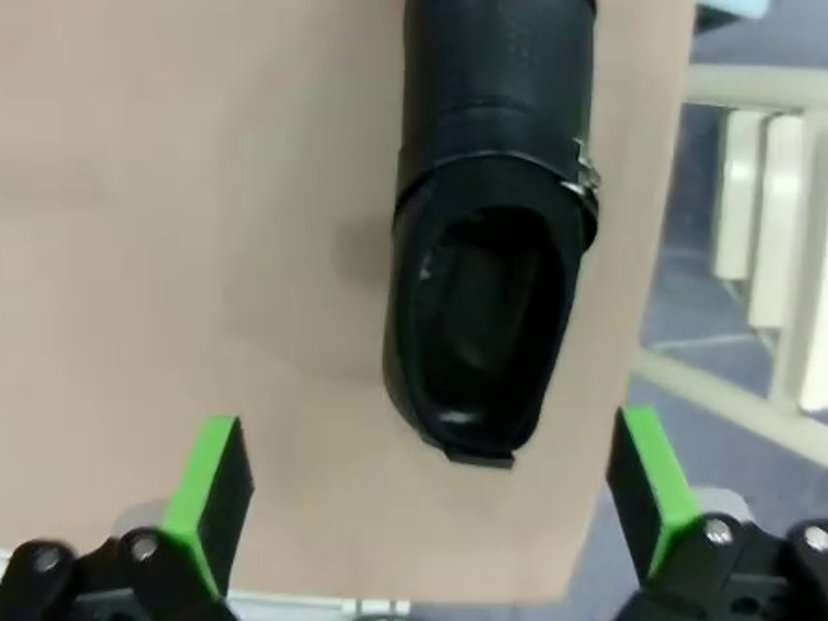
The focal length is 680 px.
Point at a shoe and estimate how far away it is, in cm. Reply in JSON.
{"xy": [493, 129], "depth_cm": 23.2}
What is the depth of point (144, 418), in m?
0.332
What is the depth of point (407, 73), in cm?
27.0
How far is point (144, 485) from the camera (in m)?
0.341
